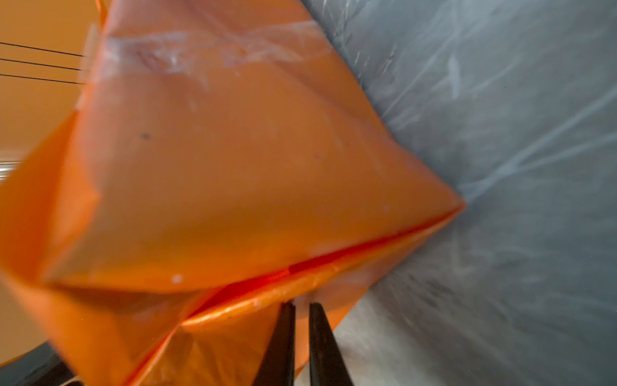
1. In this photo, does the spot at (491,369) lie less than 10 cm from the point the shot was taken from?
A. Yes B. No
A.
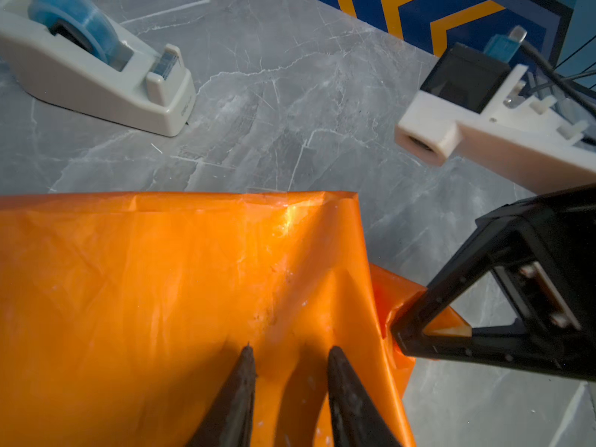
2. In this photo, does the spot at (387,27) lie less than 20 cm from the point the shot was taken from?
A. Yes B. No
B.
